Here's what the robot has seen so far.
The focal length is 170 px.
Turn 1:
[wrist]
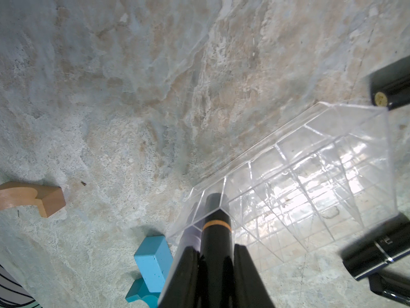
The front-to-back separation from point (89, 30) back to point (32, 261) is 127 millimetres.
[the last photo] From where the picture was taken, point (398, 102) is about 119 millimetres away.
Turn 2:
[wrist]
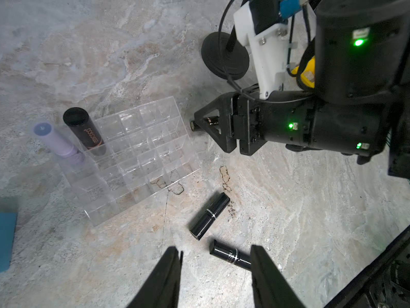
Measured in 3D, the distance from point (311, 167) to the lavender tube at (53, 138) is 424 millimetres.
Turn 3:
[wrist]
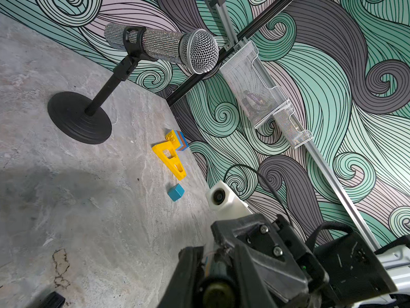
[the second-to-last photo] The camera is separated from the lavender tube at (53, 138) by 164 millimetres.
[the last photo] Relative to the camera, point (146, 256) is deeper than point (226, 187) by 93 millimetres.
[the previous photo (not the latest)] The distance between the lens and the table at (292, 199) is 327 millimetres.
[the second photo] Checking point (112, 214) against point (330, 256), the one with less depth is point (112, 214).
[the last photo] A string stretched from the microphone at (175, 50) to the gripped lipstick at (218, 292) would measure 268 millimetres.
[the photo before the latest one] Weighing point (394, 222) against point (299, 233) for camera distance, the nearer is point (299, 233).
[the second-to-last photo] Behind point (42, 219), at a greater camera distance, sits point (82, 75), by 71 millimetres.
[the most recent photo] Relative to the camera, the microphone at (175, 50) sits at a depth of 251 millimetres.
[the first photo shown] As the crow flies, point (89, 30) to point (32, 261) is 337 millimetres.
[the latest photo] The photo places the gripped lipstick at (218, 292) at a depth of 64 millimetres.
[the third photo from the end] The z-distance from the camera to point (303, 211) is 177 millimetres.
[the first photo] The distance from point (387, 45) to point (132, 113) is 220 millimetres.
